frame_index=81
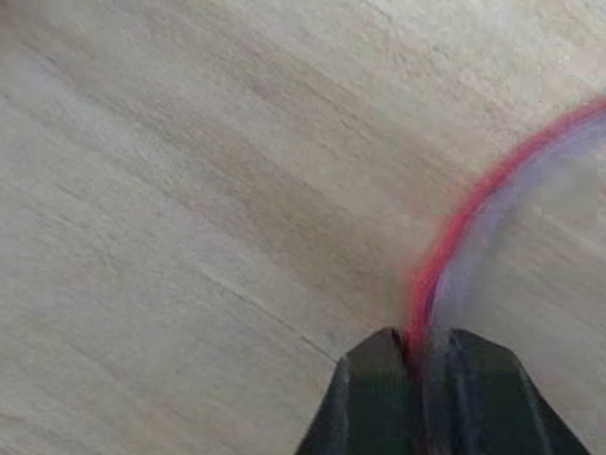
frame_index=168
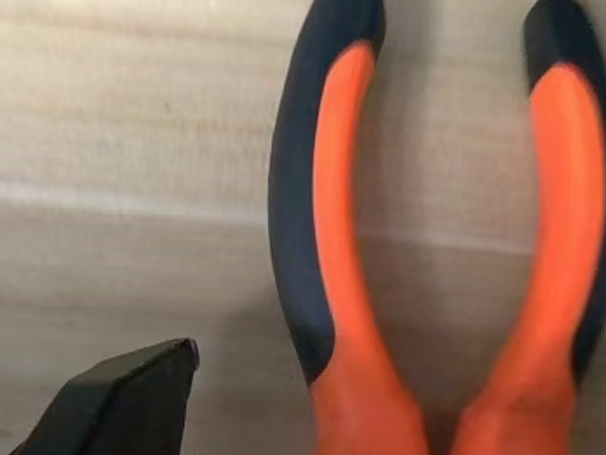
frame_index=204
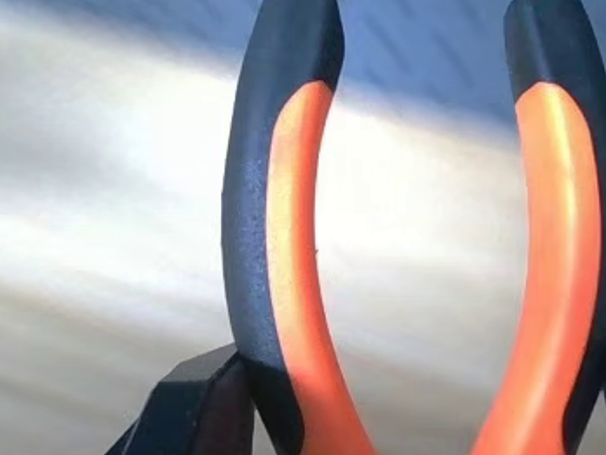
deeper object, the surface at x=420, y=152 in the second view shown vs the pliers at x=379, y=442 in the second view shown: the surface at x=420, y=152 in the second view shown
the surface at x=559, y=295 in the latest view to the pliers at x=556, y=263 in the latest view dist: 4 millimetres
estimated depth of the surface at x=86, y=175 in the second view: 125 millimetres
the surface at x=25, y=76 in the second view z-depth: 131 millimetres
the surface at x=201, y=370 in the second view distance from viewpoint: 114 millimetres
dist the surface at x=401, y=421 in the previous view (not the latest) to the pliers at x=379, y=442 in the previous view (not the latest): 5 millimetres
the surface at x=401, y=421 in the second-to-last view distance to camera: 97 millimetres
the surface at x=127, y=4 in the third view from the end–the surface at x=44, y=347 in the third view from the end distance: 51 millimetres
